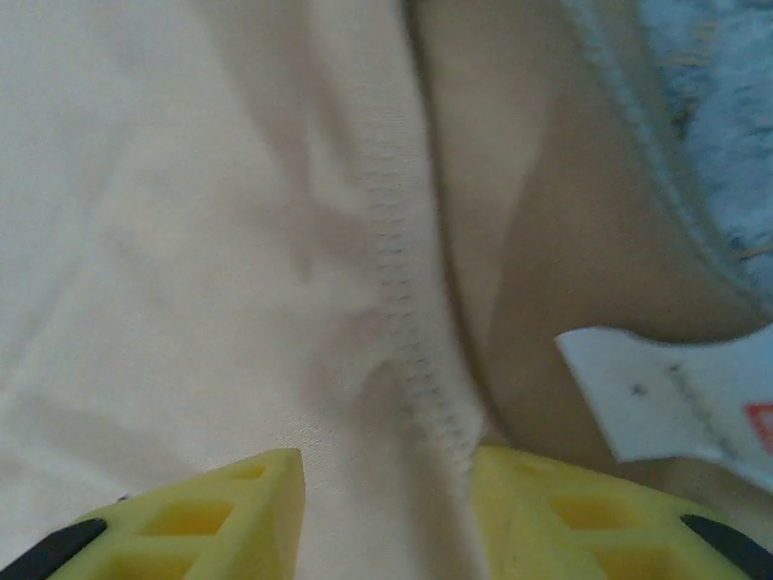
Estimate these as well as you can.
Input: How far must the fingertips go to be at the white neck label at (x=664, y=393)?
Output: approximately 5.1 cm
